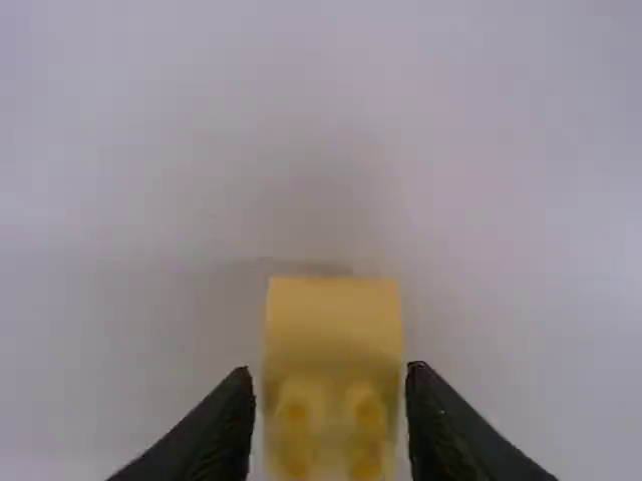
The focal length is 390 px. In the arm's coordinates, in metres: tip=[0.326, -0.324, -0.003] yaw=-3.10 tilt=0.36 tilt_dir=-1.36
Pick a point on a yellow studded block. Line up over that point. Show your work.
Yellow studded block: at (333, 336)
Where the gripper would land: (331, 386)
Offset right in the picture ≈ 0.001 m
Offset up in the picture ≈ 0.017 m
Picture right, in the arm's axes = (cos(yaw), sin(yaw)) = (cos(-3.10), sin(-3.10)) = (-0.999, -0.042)
Picture up, in the arm's axes = (-sin(yaw), cos(yaw)) = (0.042, -0.999)
Move = offset right × picture right + offset up × picture up = 0.001 × (-0.999, -0.042) + 0.017 × (0.042, -0.999) = (0.000, -0.017) m
New position = tip + move = (0.326, -0.324) + (0.000, -0.017) = (0.326, -0.341) m
Distance to move = √(0.000² + (-0.017)²) = 0.017 m
Lined up to begin with (within 0.02 m)? 0.017 < 0.02, so yes
